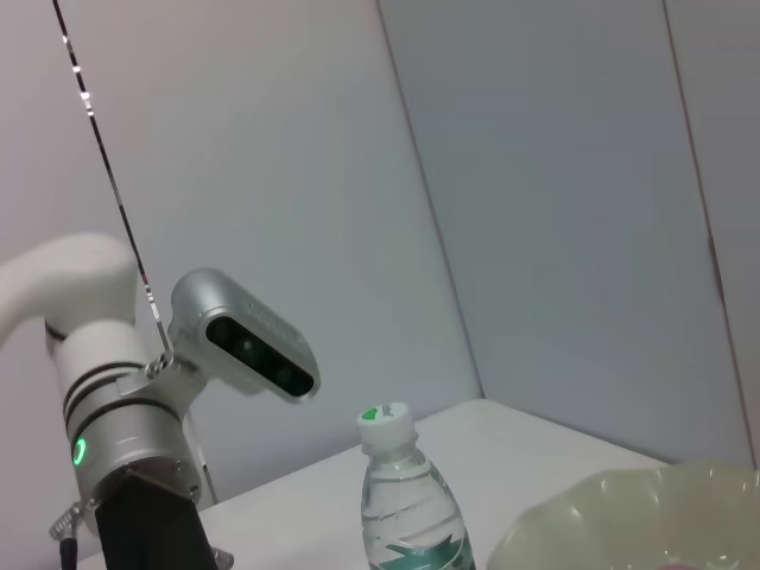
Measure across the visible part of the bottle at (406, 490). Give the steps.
Physical span ≈ 5.0 cm
Edges: (361, 498), (446, 484)
Apparent span = √((446 - 361)² + (498 - 484)²) = 86 px
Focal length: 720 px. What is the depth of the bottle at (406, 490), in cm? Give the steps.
Distance from the camera = focal length · physical span / apparent span = 720 · 5.0 / 86 = 41.9 cm
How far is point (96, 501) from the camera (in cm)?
39.8
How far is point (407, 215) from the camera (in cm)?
88.6
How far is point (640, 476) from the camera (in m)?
0.509
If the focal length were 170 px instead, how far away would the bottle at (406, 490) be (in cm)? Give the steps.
Distance from the camera = focal length · physical span / apparent span = 170 · 5.0 / 86 = 9.9 cm
